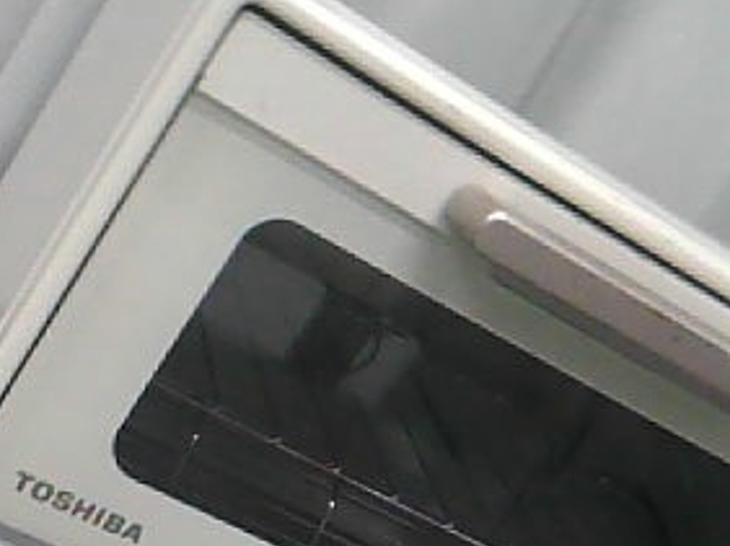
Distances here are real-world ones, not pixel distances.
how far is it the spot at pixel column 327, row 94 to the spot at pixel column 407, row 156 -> 1 inch or so.
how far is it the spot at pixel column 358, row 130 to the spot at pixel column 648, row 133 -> 14 inches or so.
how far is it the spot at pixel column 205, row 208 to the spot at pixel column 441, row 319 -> 3 inches or so.
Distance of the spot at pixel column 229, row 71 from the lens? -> The camera is 12 inches from the spot at pixel column 229, row 71.
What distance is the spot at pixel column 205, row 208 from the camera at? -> Maybe 13 inches.
